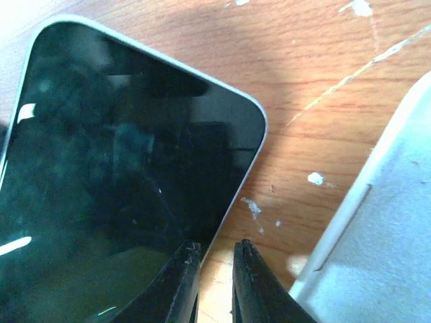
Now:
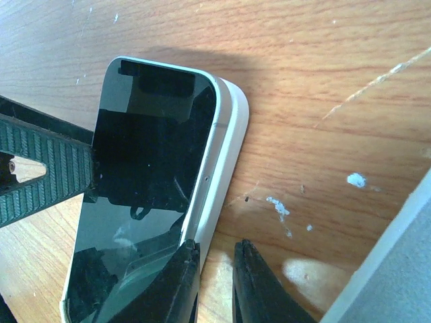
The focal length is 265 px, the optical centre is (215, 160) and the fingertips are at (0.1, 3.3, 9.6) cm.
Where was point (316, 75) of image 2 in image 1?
[281, 88]
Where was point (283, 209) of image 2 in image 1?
[255, 208]
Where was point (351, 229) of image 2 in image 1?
[313, 223]
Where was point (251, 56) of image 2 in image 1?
[226, 72]
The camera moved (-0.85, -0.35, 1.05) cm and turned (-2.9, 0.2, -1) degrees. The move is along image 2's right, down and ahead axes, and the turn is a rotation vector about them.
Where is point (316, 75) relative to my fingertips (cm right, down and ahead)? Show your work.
Match in image 1: (281, 88)
Lens distortion: small
Corrected for the turn = (281, 88) rotated by (2.9, -0.2, 1) degrees = (282, 75)
Parallax in x = 282 - 316 = -34 px
Pixels from centre = 282 - 215 = 67 px
Depth = (focal length · move right - pixels from centre · move ahead) / parallax = (265 · (-0.85) - 67 · 1.05) / (-34) = (-225.25 - 70.35) / (-34) = -295.6 / (-34) = 8.7 cm
Right of the camera = (x - centre x) · depth / focal length = (316 - 215) · 8.7 / 265 = 3.3 cm
Down from the camera = (y - centre y) · depth / focal length = (75 - 160) · 8.7 / 265 = -2.8 cm
From the fingertips = (right, down, depth) - fingertips = (3.3, -2.8, 8.7) - (0.1, 3.3, 9.6) = (3.2, -6.1, -0.9) cm
Between the fingers? no
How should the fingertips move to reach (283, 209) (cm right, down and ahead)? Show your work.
Match in image 1: (255, 208)
Lens distortion: small
Corrected for the turn = (255, 208) rotated by (2.9, -0.2, 1) degrees = (253, 195)
Parallax in x = 253 - 283 = -30 px
Pixels from centre = 253 - 215 = 38 px
Depth = (focal length · move right - pixels from centre · move ahead) / parallax = (265 · (-0.85) - 38 · 1.05) / (-30) = (-225.25 - 39.9) / (-30) = -265.15 / (-30) = 8.8 cm
Right of the camera = (x - centre x) · depth / focal length = (283 - 215) · 8.8 / 265 = 2.3 cm
Down from the camera = (y - centre y) · depth / focal length = (209 - 160) · 8.8 / 265 = 1.6 cm
From the fingertips = (right, down, depth) - fingertips = (2.3, 1.6, 8.8) - (0.1, 3.3, 9.6) = (2.2, -1.7, -0.8) cm
Between the fingers? maybe
